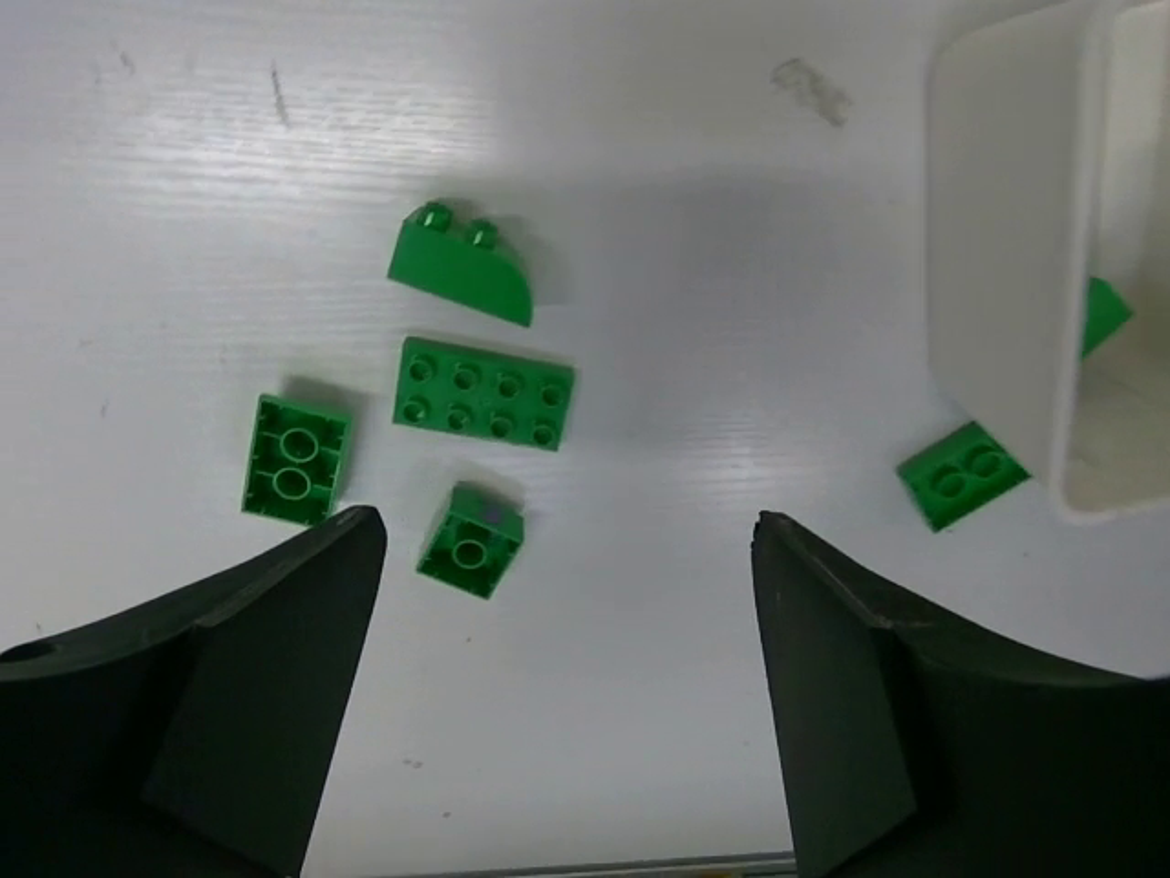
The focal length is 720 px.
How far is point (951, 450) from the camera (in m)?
0.29
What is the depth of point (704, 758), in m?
0.36
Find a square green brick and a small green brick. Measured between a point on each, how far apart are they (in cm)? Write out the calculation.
Square green brick: at (478, 540), depth ≈ 27.6 cm
Small green brick: at (298, 456), depth ≈ 25.7 cm
Difference in the image plane ≈ 7.0 cm
Depth difference = 27.6 - 25.7 = 1.9 cm
Total distance = √(difference in the image plane² + depth difference²) = √(7.0² + 1.9²) = 7.3 cm
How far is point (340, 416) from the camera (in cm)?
25.1
